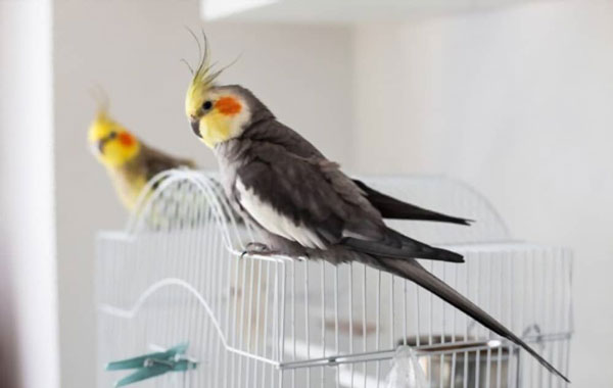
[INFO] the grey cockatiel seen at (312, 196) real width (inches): 2.8
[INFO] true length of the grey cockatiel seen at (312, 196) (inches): 12.2
